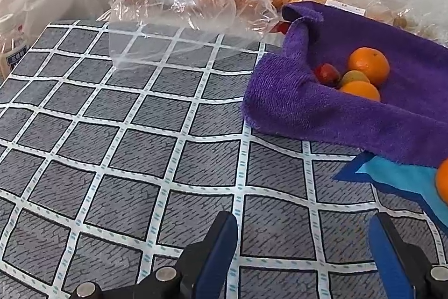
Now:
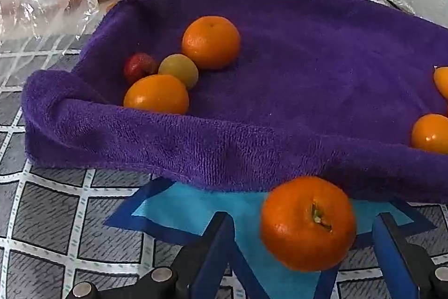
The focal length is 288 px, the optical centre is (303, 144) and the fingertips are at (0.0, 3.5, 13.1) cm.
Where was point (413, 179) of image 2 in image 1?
out of view
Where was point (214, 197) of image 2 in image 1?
[401, 167]
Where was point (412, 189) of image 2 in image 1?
out of view
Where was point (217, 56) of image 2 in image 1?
[377, 77]
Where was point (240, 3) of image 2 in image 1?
[363, 39]
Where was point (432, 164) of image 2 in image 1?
out of view
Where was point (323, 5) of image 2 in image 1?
[418, 50]
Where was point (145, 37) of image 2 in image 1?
[309, 54]
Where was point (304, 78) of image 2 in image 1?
[423, 103]
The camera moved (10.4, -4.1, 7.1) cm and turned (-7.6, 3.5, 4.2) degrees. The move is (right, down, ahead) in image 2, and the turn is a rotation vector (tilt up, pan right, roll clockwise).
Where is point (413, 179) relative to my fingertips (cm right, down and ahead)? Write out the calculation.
Same point in image 1: out of view, so can't triangulate
Depth by eye ≈ 14.5 cm
Right of the camera ≈ 5.9 cm
Down from the camera ≈ 1.9 cm
From the fingertips = (right, down, depth) - fingertips = (5.9, 1.9, 14.5) - (0.0, 3.5, 13.1) = (5.9, -1.6, 1.4) cm
Would closing now pinch that exact spot? no
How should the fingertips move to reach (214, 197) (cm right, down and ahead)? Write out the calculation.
Same point in image 1: (401, 167)
Lens distortion: small
With the camera's turn undone = (401, 167) rotated by (7.6, -3.5, -4.2) degrees = (382, 122)
Disparity in x = 382 - 214 = 168 px
Pixels from centre = 382 - 303 = 79 px
Depth = (focal length × move right - pixels from centre × move ahead) / disparity = (288 × 10.4 - 79 × 7.1) / 168 = (2995.2 - 560.9) / 168 = 2434.3 / 168 = 14.5 cm
Right of the camera ≈ -4.7 cm
Down from the camera ≈ 2.8 cm
From the fingertips = (right, down, depth) - fingertips = (-4.7, 2.8, 14.5) - (0.0, 3.5, 13.1) = (-4.7, -0.7, 1.4) cm
Would closing now pinch that exact spot? no
